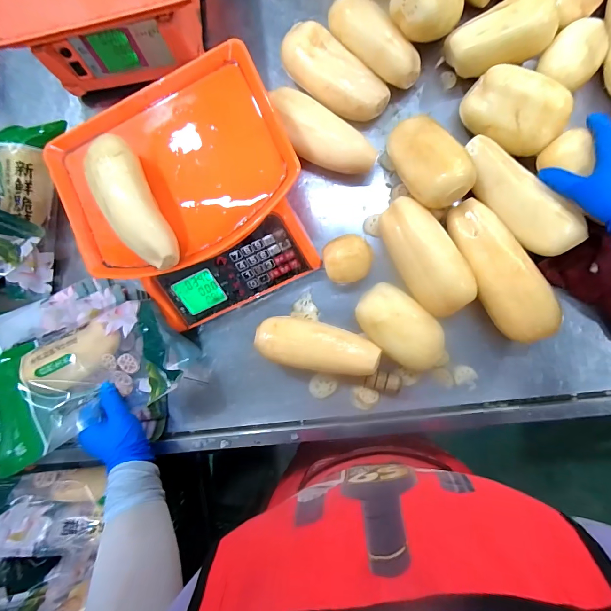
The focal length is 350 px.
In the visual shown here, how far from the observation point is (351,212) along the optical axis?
51.7 centimetres

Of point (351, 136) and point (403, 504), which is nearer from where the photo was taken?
point (403, 504)

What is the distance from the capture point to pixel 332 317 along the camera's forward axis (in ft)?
1.733

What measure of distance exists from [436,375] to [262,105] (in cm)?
41.4

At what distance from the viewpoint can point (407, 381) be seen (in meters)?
0.487

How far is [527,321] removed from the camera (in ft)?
1.381

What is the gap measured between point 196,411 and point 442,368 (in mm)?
369

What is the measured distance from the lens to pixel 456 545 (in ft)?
0.643

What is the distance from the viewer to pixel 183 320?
501mm

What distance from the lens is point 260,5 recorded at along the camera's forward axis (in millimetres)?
550

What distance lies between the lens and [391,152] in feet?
1.585

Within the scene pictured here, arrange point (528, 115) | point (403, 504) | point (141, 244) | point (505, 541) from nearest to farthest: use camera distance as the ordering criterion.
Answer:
point (505, 541) → point (403, 504) → point (141, 244) → point (528, 115)

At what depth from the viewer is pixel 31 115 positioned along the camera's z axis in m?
0.596

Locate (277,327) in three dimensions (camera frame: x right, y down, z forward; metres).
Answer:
(-0.039, 0.030, 0.471)

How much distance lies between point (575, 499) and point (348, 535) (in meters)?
1.467

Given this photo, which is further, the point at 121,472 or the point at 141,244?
the point at 121,472

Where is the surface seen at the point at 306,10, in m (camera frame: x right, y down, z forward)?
(0.002, -0.462, 0.543)

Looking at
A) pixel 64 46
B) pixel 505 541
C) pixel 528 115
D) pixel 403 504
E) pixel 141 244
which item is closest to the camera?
pixel 505 541

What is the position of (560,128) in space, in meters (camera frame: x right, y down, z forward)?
(0.320, -0.223, 0.436)

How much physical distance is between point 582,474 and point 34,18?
5.967ft

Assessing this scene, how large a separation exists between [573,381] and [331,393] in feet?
1.047

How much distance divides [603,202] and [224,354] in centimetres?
51.7

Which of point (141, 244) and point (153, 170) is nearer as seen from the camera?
point (141, 244)
